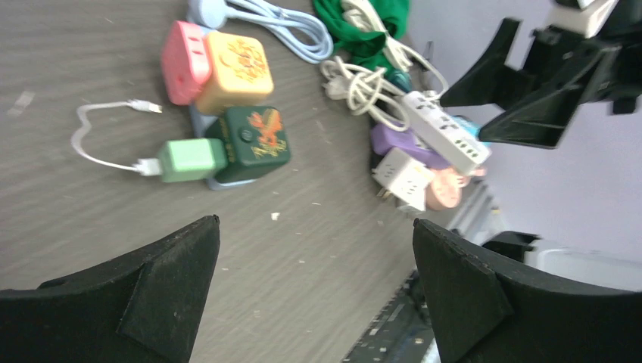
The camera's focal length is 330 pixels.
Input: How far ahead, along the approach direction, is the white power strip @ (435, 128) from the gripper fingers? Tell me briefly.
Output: 309 millimetres or so.
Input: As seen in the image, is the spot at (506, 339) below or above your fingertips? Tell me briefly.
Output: In the image, the spot at (506, 339) is below the fingertips.
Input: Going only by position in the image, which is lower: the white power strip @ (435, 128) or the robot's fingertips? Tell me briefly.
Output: In the image, the robot's fingertips appear lower than the white power strip @ (435, 128).
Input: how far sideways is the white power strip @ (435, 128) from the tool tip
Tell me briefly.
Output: I'd say 181 millimetres to the right.
